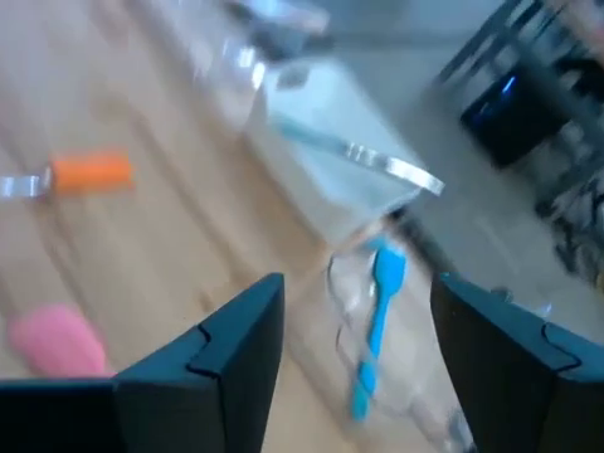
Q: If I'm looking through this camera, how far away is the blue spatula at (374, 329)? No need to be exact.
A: 0.4 m
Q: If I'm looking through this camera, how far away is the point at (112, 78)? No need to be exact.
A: 0.4 m
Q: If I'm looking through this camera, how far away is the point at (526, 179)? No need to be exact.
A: 2.8 m
